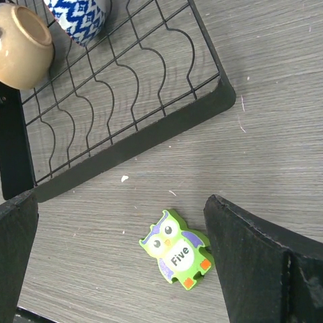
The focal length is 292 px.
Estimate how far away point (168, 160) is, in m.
0.320
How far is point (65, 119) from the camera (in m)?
0.393
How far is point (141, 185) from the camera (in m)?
0.334
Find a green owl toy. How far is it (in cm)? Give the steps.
Pixel: (175, 250)
Edge pixels: (150, 228), (205, 274)
Size in the image = √((205 − 150)² + (274 − 228)²) = 72 px
True size ≈ 6.8 cm
Distance from the camera = focal length × true size ÷ size in the image = 292 × 6.8 ÷ 72 = 27.6 cm
